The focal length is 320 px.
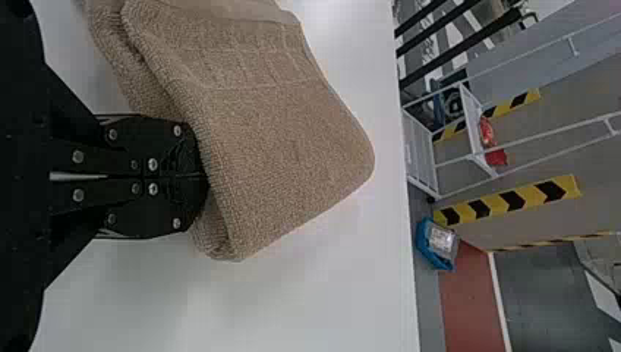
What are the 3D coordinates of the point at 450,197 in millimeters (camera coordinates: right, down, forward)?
(882, 147, 2070)

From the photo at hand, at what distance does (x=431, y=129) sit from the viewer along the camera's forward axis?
8.105ft

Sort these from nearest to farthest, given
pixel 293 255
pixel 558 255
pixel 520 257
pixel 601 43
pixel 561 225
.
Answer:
1. pixel 293 255
2. pixel 601 43
3. pixel 561 225
4. pixel 520 257
5. pixel 558 255

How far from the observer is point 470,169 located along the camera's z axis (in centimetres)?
202.7

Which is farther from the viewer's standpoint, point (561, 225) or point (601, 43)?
point (561, 225)

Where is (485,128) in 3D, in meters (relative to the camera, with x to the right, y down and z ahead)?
(0.987, -0.269, 1.834)

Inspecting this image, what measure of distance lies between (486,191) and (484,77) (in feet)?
2.594

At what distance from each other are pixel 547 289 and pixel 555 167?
2.376 meters

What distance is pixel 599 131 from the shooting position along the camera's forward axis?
1594mm

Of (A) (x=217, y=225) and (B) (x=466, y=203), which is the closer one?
(A) (x=217, y=225)

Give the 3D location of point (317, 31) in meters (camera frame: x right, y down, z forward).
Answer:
(0.002, -0.180, 0.399)

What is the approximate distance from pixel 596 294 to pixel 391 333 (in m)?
6.366

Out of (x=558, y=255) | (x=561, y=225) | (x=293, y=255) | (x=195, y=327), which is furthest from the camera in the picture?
(x=558, y=255)

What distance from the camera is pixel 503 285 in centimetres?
259.6

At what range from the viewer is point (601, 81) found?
1679mm

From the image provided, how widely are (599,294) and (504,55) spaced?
16.466ft

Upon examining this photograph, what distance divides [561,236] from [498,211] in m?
0.638

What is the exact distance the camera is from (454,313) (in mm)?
1998

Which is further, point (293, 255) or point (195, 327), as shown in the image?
point (293, 255)

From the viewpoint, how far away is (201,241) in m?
0.200

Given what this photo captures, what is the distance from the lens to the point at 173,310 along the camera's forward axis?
180 millimetres

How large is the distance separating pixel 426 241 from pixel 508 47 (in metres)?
1.447

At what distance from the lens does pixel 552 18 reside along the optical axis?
79.45 inches
